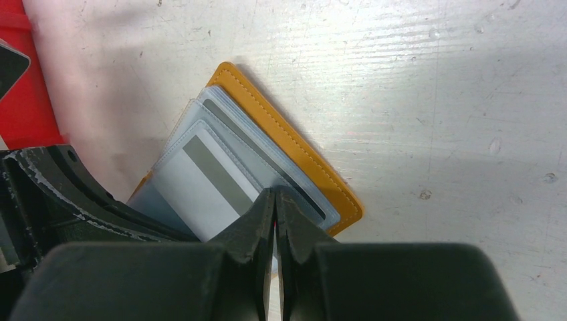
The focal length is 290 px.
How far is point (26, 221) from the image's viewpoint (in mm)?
124

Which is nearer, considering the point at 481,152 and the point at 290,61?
the point at 481,152

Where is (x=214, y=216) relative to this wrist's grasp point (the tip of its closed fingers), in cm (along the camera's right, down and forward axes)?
(-3.6, 1.4, 1.9)

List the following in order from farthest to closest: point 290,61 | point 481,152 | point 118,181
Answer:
point 118,181
point 290,61
point 481,152

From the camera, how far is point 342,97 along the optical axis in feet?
0.435

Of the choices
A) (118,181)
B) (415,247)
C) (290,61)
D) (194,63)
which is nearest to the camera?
(415,247)

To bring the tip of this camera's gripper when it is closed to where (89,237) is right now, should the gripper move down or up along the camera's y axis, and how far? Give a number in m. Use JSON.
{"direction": "down", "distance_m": 0.020}

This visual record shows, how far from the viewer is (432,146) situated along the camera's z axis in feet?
0.401

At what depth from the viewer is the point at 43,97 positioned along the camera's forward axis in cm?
22.4

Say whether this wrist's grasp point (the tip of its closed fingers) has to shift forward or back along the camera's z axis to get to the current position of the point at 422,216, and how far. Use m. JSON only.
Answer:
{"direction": "back", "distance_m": 0.018}

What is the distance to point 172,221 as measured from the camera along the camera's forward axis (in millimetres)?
184

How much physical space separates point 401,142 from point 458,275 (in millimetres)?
103

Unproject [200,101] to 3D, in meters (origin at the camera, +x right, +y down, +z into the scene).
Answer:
(-0.042, -0.030, 0.152)

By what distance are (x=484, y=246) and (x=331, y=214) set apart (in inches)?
2.62

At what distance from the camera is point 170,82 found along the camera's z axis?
0.565ft

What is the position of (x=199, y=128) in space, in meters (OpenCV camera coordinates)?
(-0.044, -0.017, 0.157)

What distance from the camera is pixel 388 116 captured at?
0.127 m

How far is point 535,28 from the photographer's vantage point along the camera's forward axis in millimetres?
99

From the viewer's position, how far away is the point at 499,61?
10.5cm

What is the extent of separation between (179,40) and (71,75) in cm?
10.6

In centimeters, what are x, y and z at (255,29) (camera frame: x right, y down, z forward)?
(-1.3, -6.4, 14.2)

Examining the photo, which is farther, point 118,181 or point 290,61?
point 118,181

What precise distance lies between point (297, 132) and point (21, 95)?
0.213 metres

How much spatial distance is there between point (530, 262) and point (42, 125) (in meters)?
0.315

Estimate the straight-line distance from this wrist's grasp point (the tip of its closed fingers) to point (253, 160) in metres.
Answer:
0.021

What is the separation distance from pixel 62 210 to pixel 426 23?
0.177m

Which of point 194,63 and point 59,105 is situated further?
point 59,105
